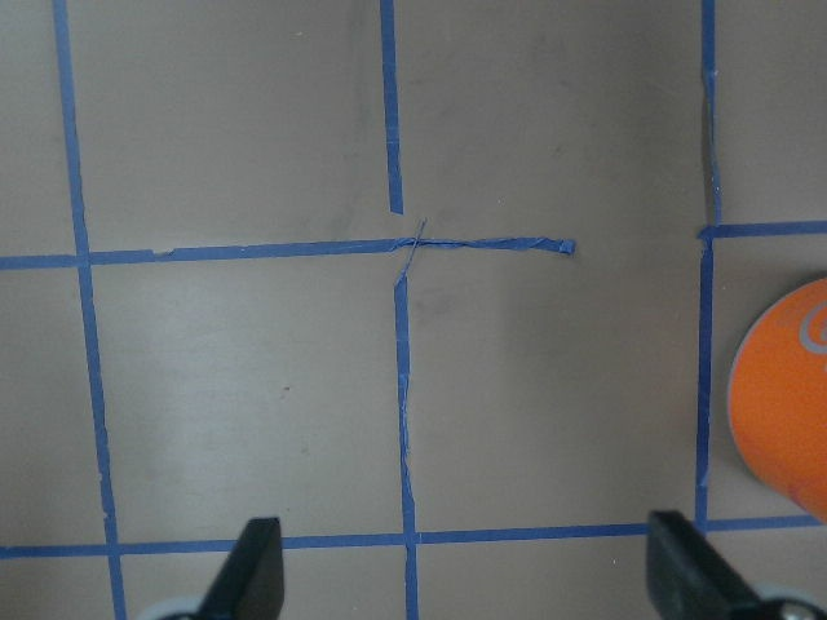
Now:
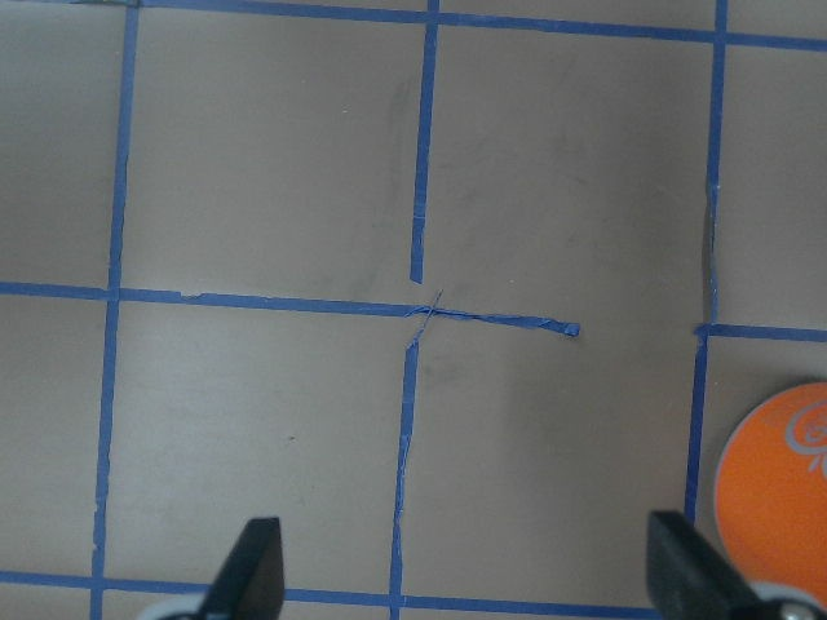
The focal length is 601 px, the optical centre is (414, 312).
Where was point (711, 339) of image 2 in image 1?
[716, 241]
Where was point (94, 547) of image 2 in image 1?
[105, 515]
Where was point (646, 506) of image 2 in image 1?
[658, 422]
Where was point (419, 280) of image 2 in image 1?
[400, 211]
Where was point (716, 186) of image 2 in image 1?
[713, 73]
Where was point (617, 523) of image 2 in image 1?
[629, 441]
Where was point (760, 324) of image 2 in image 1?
[768, 221]
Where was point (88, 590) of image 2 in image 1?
[106, 557]
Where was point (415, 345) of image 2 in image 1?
[403, 280]
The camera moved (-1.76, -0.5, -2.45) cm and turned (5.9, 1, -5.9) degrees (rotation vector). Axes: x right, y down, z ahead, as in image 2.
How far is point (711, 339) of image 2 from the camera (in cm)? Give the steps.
In image 1: (716, 241)
Lens distortion: small
Without the rotation = (716, 241) rotated by (-5.9, -1, 5.9) degrees = (704, 334)
Shift in x = 704 - 711 = -7 px, too small to triangulate
Depth ≈ 49.4 cm
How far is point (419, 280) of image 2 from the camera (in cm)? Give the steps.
In image 1: (400, 211)
Lens distortion: small
Without the rotation = (400, 211) rotated by (-5.9, -1, 5.9) degrees = (397, 272)
Shift in x = 397 - 419 = -22 px
Pixels from centre = 397 - 414 = -17 px
Depth = (focal length · move right - pixels from centre · move ahead) / shift = (601 · (-1.76) - (-17) · (-2.45)) / (-22) = (-1057.76 - 41.65) / (-22) = -1099.41 / (-22) = 50.0 cm
